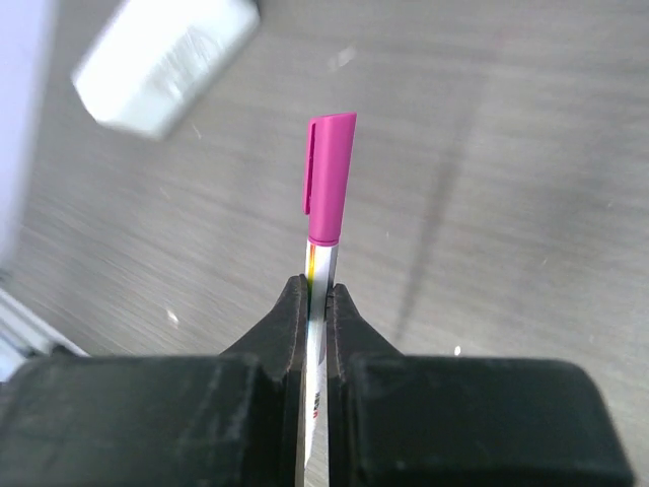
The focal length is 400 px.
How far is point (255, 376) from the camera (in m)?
0.041
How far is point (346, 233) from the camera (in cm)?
31.3
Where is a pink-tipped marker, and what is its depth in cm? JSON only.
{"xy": [330, 141], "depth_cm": 11.4}
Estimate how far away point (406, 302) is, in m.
0.293
